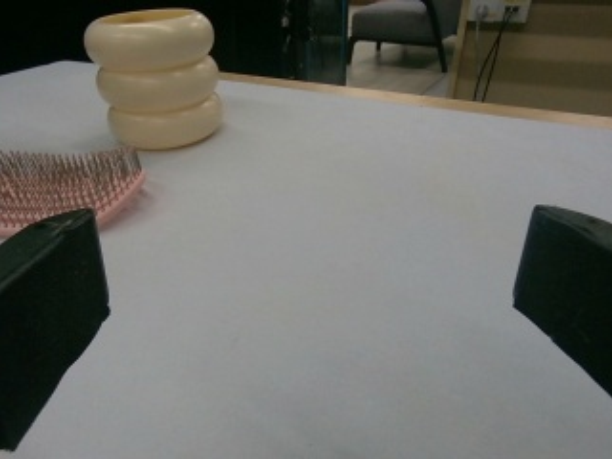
What's the camera depth reading for pixel (52, 327)?
[1] 1.5 inches
[2] 4.9 inches
[3] 8.9 inches
[4] 2.7 inches
4
What's the camera depth reading for pixel (136, 339)?
[1] 4.7 inches
[2] 10.4 inches
[3] 7.0 inches
[4] 15.5 inches
3
What's the camera depth reading for pixel (306, 364)?
[1] 3.9 inches
[2] 1.4 inches
[3] 2.3 inches
[4] 6.5 inches
4
What's the camera depth reading for pixel (540, 27)?
[1] 106.2 inches
[2] 50.6 inches
[3] 24.1 inches
2
What's the camera depth reading for pixel (435, 109)?
[1] 16.4 inches
[2] 8.9 inches
1
What's the camera depth reading for pixel (339, 27)?
[1] 51.9 inches
[2] 79.8 inches
2
